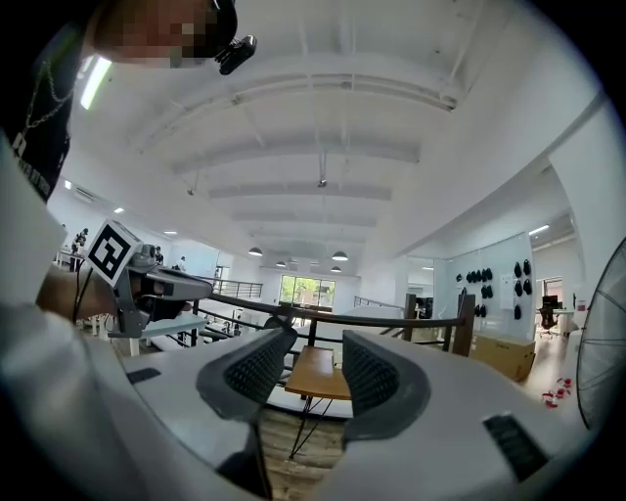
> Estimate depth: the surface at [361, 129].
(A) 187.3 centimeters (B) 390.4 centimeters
A
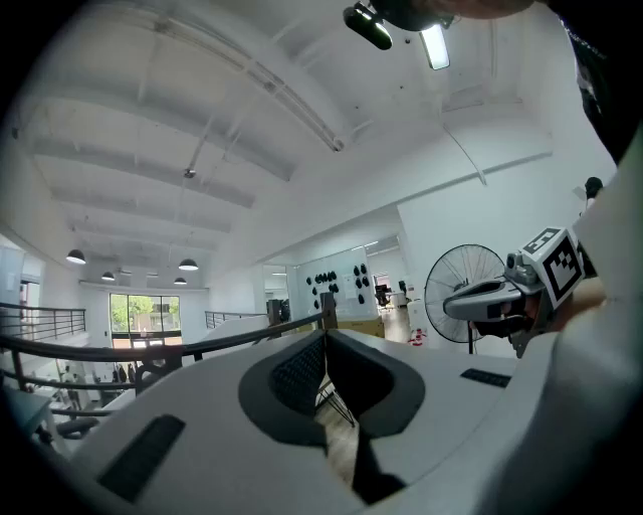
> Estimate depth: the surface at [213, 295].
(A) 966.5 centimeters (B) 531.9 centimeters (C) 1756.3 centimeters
B
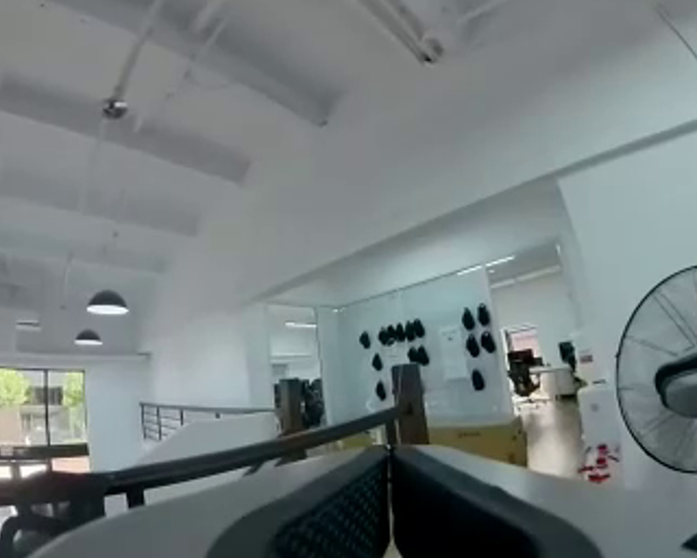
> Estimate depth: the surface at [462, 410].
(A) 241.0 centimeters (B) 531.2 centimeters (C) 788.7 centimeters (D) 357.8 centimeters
D
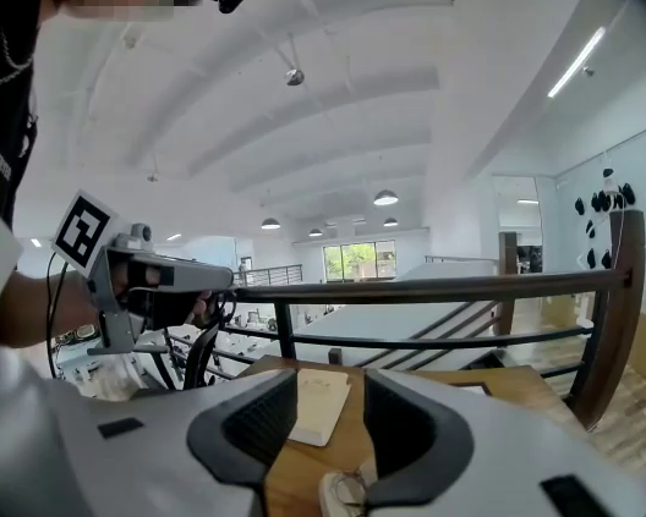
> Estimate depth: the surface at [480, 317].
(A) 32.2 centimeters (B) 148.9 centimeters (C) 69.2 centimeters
B
